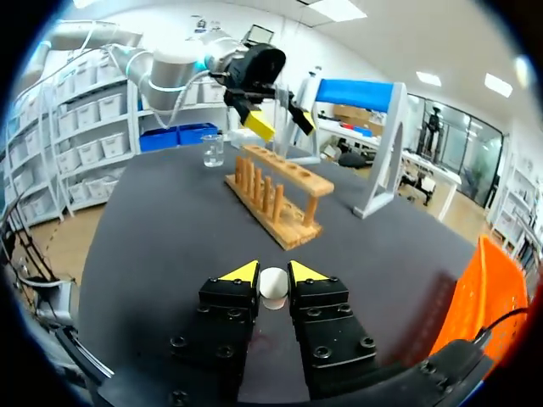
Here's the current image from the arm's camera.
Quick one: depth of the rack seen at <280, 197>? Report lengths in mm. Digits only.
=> 240
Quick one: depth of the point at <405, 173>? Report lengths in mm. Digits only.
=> 2646
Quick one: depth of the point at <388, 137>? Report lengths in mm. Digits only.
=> 260
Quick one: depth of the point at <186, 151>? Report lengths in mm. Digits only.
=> 630
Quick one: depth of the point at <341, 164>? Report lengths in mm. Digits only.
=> 1545
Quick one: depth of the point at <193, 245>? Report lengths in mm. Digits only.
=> 224
